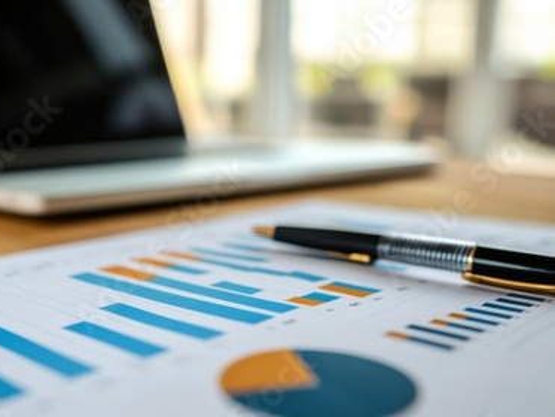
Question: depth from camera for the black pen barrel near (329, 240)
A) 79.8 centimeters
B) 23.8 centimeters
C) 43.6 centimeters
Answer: C

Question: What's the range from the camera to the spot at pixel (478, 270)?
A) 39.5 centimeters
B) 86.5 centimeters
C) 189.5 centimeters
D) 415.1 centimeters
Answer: A

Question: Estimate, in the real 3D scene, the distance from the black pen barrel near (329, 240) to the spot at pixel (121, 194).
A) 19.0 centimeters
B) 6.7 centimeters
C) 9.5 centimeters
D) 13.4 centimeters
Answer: D

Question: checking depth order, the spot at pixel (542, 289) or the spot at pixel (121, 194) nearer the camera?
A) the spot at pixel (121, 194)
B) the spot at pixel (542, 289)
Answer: B

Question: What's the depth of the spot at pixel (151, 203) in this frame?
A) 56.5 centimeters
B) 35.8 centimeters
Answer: A

